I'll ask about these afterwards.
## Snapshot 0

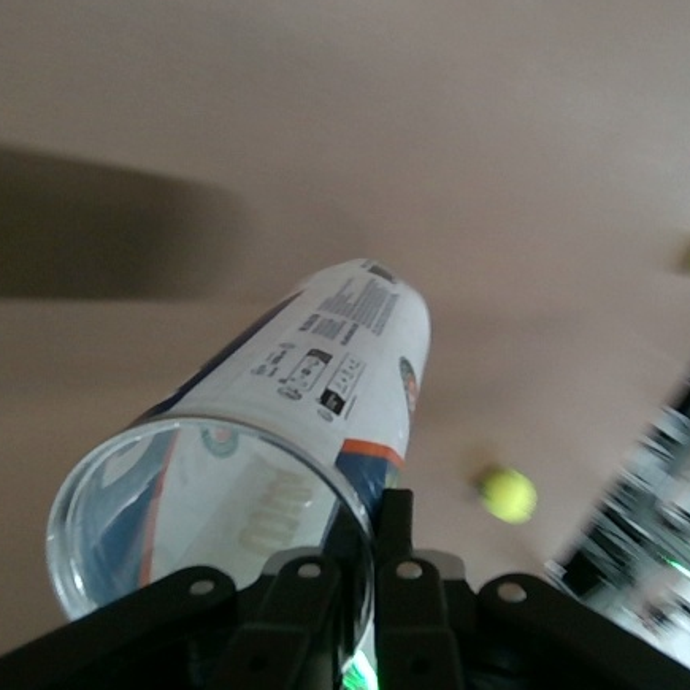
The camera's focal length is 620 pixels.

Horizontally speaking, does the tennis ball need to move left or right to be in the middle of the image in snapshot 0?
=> left
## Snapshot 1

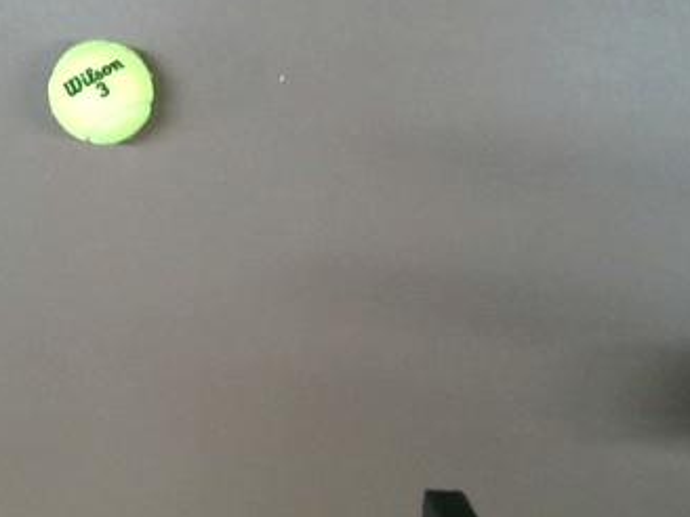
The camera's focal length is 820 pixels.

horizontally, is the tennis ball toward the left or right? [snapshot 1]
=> left
